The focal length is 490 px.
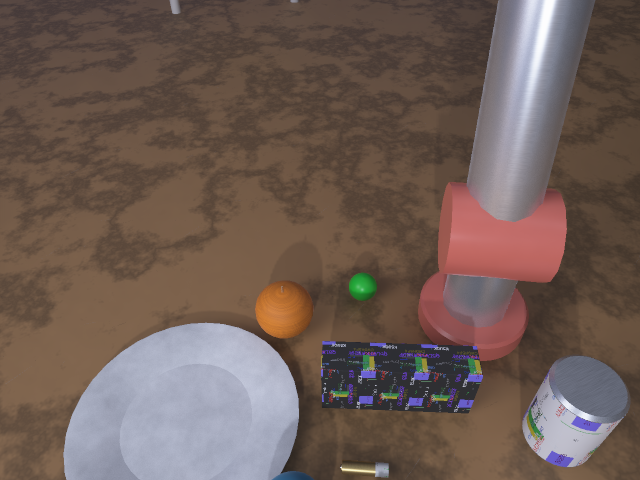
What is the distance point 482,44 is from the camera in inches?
52.61

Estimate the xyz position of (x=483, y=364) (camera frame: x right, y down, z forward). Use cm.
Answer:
(20.7, 15.8, 62.4)

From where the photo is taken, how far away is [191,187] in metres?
0.903

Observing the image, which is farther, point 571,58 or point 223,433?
point 223,433

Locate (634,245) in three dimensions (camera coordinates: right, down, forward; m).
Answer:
(0.493, 0.009, 0.772)

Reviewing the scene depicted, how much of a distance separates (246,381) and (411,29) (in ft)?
3.884

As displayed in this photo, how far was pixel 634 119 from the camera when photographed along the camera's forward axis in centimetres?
104.2

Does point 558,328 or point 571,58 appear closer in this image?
point 571,58

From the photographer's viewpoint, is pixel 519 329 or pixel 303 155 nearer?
pixel 519 329

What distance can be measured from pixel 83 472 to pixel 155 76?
982 mm

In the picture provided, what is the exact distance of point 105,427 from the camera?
0.565 m

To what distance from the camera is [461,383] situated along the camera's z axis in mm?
532

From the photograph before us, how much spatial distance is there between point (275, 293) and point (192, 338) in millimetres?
129

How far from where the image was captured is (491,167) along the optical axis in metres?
0.498

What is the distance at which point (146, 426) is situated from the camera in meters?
0.570

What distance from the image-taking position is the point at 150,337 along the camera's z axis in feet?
2.118

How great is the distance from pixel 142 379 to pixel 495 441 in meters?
0.425
